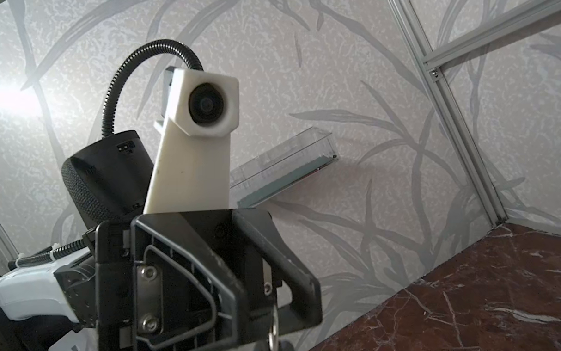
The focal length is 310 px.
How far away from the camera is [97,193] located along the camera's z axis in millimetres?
213

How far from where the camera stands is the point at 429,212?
2.602 ft

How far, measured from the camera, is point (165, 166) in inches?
6.50

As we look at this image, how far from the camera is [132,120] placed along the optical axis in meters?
0.69

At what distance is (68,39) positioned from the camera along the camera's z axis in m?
0.66

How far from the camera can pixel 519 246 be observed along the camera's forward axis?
0.64 m

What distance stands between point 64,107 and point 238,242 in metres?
0.70

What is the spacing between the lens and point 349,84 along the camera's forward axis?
75.0 cm

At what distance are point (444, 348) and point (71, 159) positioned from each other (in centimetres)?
58.6

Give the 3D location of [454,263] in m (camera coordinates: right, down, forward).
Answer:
(0.380, 0.180, 0.696)

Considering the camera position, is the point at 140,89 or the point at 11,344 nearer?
the point at 11,344

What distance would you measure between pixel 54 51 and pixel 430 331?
921 mm

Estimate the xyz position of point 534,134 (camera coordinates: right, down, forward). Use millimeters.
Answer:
(480, -73, 609)

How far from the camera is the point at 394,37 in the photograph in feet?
2.48

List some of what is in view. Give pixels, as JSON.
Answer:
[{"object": "small silver ring", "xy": [273, 335]}]

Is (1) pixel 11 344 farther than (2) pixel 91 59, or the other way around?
(2) pixel 91 59

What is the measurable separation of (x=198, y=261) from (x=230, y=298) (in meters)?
0.02

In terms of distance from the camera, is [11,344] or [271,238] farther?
[11,344]
